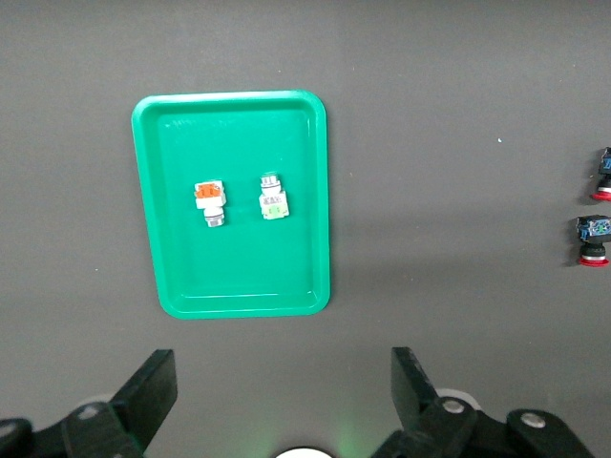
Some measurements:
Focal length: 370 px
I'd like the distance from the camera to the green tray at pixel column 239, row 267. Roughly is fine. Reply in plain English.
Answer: The estimated depth of the green tray at pixel column 239, row 267 from the camera is 59 centimetres.
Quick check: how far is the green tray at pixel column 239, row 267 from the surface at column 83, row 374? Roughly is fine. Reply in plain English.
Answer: The straight-line distance between the green tray at pixel column 239, row 267 and the surface at column 83, row 374 is 34 centimetres.
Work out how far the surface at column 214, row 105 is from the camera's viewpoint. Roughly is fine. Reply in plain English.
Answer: The surface at column 214, row 105 is at a depth of 50 centimetres.
